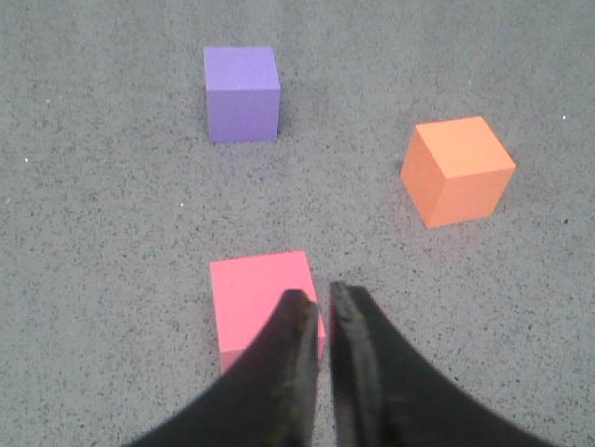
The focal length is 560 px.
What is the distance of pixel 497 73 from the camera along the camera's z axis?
1.933 ft

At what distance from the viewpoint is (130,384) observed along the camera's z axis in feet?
1.174

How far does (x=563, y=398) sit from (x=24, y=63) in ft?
1.770

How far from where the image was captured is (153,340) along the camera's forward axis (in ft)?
1.235

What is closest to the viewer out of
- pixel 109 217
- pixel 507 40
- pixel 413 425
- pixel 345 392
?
pixel 413 425

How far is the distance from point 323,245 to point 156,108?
21.0cm

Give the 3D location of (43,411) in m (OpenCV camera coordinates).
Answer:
(-0.149, 0.110, 0.345)

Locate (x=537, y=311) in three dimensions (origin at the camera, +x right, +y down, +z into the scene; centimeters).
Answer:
(17.6, 6.5, 40.9)

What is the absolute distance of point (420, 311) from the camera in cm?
40.3

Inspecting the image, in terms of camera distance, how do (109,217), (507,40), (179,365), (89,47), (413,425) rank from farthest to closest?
(507,40), (89,47), (109,217), (179,365), (413,425)

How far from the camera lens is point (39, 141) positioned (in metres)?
0.480

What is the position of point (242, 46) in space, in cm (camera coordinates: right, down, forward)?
(-5.8, -18.7, 58.7)

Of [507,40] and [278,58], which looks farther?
[507,40]

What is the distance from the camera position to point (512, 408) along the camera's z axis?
1.189 feet

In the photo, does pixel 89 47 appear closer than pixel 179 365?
No

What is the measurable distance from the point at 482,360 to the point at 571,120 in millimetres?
298

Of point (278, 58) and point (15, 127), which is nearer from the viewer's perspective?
point (15, 127)

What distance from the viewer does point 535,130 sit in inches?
21.10

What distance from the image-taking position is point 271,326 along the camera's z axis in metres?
0.103

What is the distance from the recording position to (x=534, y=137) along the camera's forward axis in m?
0.528

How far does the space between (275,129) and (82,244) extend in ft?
0.603

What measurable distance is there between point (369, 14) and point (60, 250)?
0.433 meters

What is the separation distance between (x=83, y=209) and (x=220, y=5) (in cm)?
31.5
